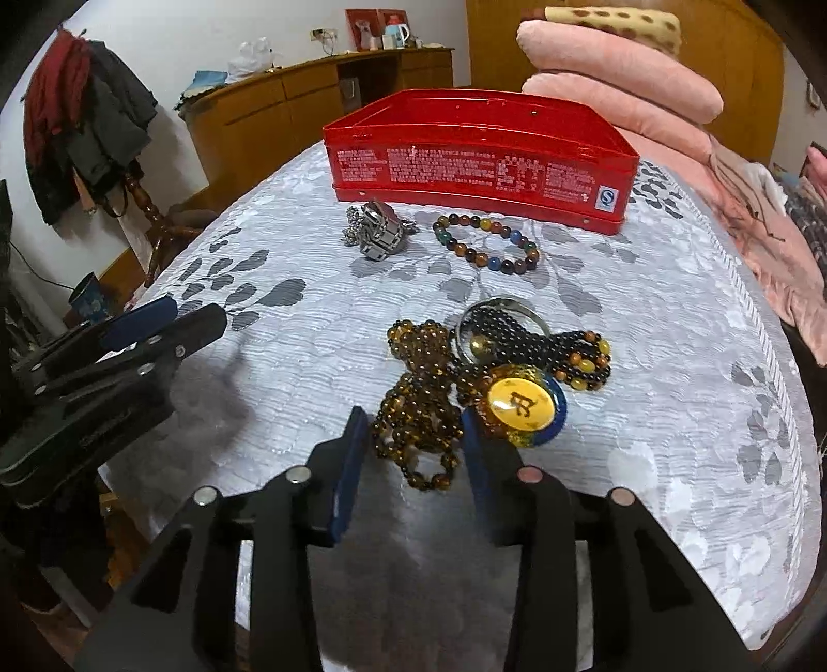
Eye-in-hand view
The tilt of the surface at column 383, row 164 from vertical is 0°.
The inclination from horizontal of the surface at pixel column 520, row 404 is 5°.
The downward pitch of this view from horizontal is 51°.
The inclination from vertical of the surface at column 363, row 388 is 90°.
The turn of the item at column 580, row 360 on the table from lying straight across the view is 27°.
